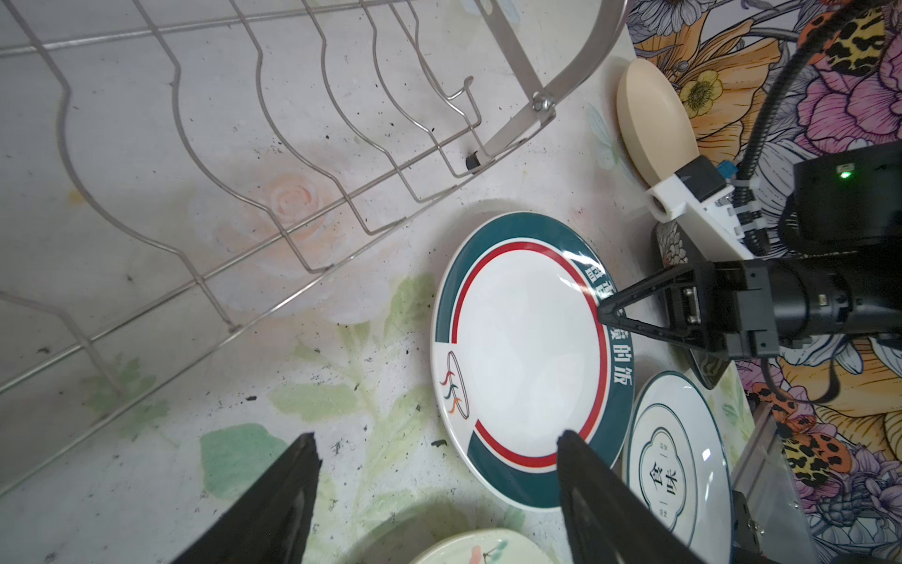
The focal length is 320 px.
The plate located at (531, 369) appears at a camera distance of twenty-five centimetres.
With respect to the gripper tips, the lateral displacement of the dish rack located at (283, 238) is nine centimetres left.
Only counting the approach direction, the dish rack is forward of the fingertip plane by eleven centimetres.
